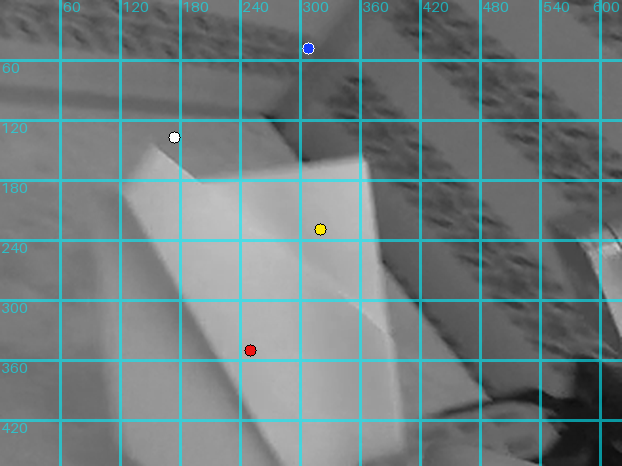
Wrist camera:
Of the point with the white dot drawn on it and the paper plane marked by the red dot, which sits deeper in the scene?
The point with the white dot drawn on it

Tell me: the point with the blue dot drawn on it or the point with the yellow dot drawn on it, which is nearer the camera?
The point with the yellow dot drawn on it

